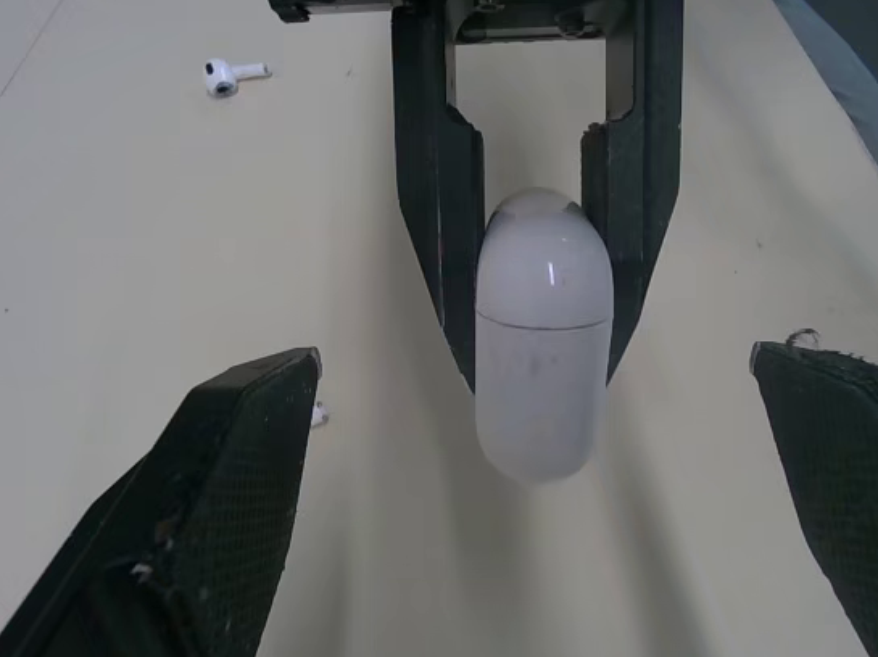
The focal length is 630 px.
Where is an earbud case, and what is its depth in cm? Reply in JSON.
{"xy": [535, 334], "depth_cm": 9.2}
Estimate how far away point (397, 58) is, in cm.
11.6
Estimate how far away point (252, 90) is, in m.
0.297
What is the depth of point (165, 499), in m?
0.061
